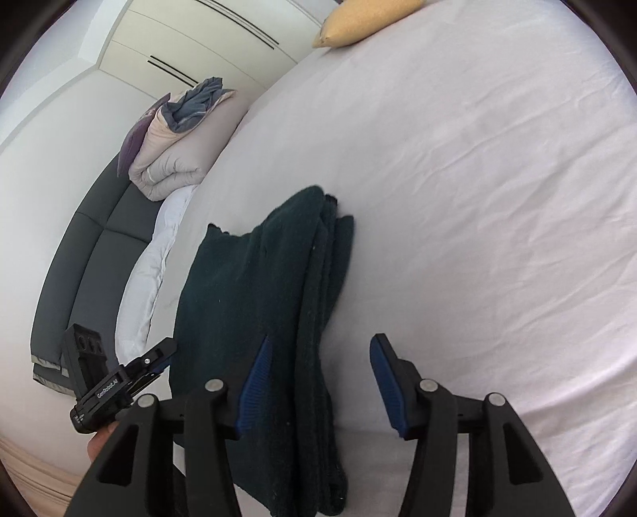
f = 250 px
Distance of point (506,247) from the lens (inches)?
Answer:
4.0 in.
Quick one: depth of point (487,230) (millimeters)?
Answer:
112 mm.
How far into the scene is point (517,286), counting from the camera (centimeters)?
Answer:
9.1 cm.
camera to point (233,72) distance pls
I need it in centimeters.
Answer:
160.9 cm.
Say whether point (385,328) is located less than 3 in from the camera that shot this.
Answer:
No.
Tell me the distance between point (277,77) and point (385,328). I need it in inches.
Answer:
99.1 in.
